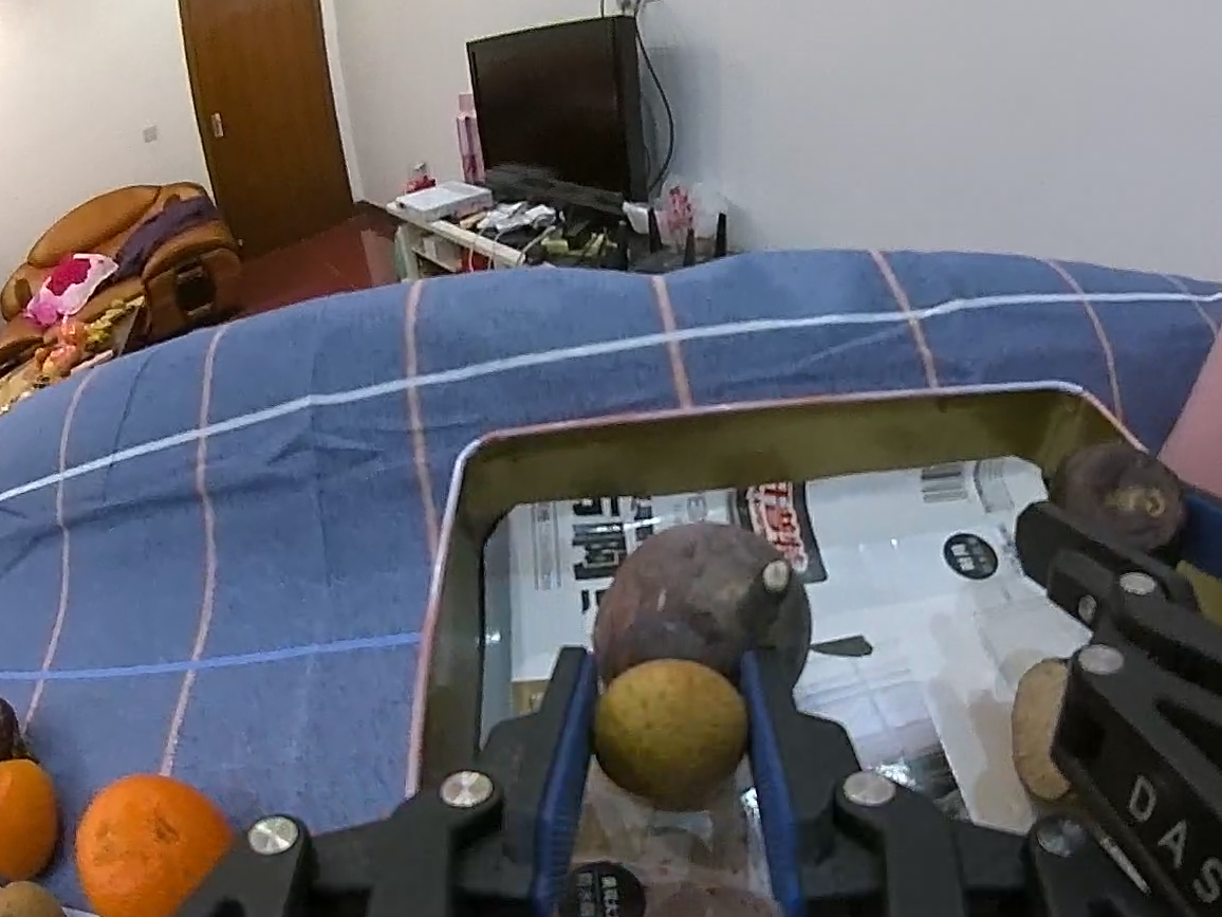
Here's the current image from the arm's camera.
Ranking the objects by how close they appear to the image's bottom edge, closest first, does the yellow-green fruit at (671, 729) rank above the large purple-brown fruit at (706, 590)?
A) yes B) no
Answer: A) yes
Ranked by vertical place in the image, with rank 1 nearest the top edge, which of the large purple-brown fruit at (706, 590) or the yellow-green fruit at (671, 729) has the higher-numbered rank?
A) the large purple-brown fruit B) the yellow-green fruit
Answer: B) the yellow-green fruit
